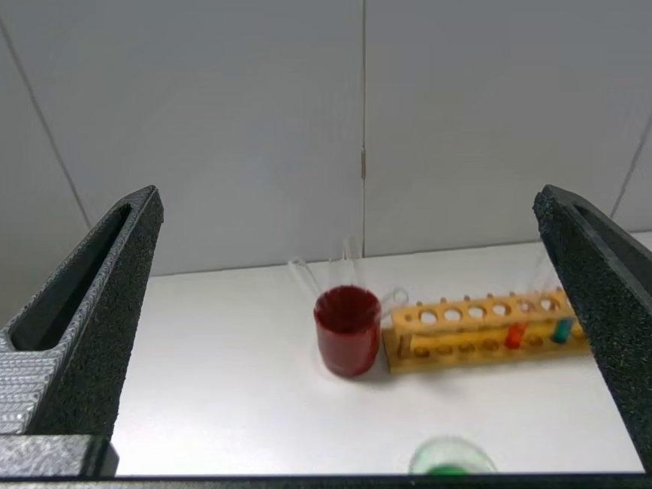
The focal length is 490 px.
Compute the depth of the dark red cup at pixel 346,306 in camera coordinates. Answer in centimeters.
62.0
I'd like the real length of the dark red cup at pixel 346,306, please. Answer in centimeters.
11.2
Any idea how wide the dark red cup at pixel 346,306 is in centimeters?
7.4
